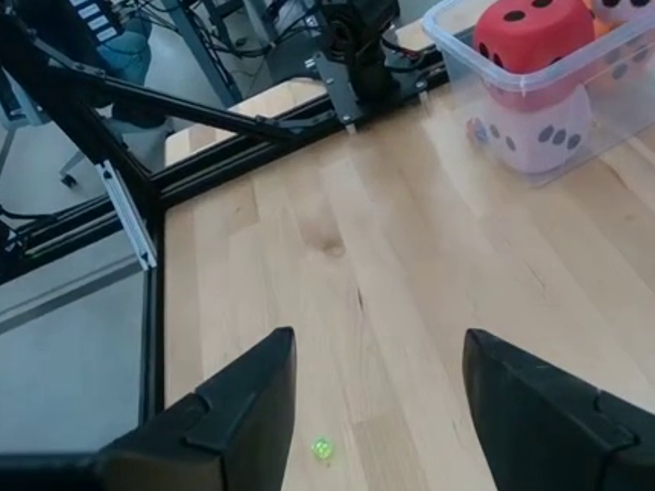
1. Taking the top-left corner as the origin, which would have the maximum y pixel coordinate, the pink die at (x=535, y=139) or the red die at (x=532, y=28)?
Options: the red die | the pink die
the pink die
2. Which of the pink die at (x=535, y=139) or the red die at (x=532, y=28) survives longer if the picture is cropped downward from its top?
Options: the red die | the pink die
the pink die
